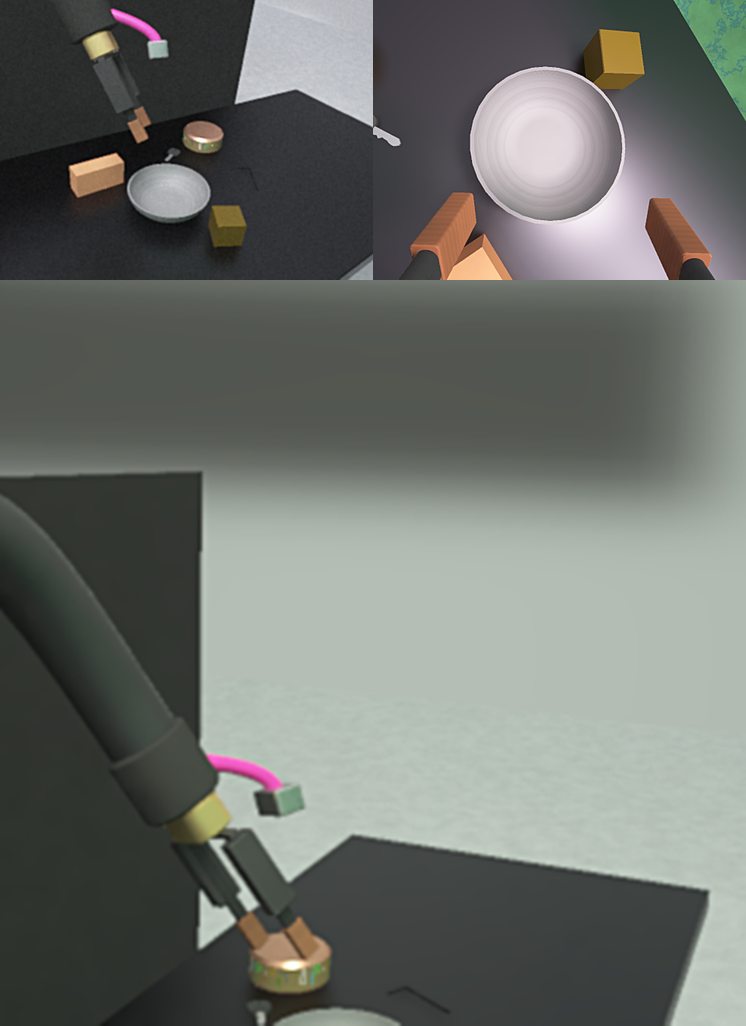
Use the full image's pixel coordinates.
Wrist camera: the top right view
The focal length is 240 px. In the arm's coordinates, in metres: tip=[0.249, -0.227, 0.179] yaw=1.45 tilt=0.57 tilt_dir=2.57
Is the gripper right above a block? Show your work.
Block: at (613, 59)
Going straight down, the gripper lands at: (526, 194)
Error right in the picture ≈ 0.073 m
Error up in the picture ≈ 0.128 m
Picture right, in the arm's axes = (cos(yaw), sin(yaw)) = (cos(1.45), sin(1.45)) = (0.121, 0.993)
Picture up, in the arm's axes = (-sin(yaw), cos(yaw)) = (-0.993, 0.121)
Move = error right × picture right + error up × picture up = 0.073 × (0.121, 0.993) + 0.128 × (-0.993, 0.121) = (-0.118, 0.088) m
Target = tip + move = (0.249, -0.227) + (-0.118, 0.088) = (0.131, -0.139) m
Length of the move = √((-0.118)² + 0.088²) = 0.147 m
Lined up (within 0.02 m)? 0.147 ≥ 0.02, so no
